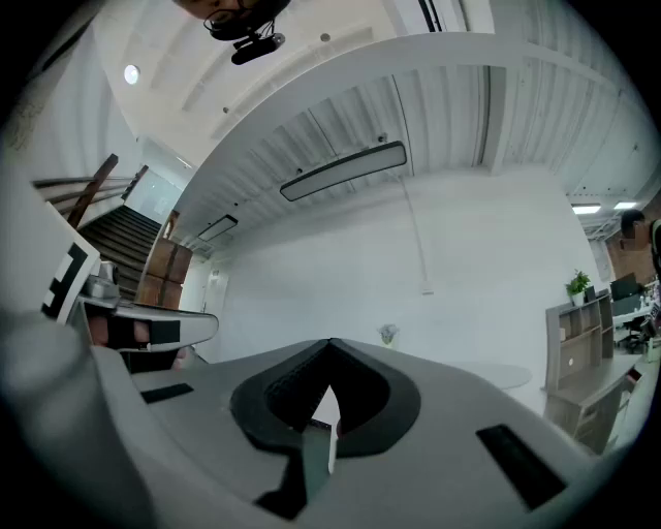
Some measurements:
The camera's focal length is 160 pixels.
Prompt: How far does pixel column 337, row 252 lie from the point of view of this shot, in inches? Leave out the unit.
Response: 64.7

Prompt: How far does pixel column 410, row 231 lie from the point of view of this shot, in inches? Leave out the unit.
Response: 52.6

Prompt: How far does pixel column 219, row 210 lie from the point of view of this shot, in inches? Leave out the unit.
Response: 87.2

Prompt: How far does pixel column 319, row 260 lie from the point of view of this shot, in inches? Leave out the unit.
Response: 67.5

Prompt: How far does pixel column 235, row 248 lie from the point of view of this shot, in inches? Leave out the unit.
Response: 112.9

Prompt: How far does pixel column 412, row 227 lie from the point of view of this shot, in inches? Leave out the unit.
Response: 52.7

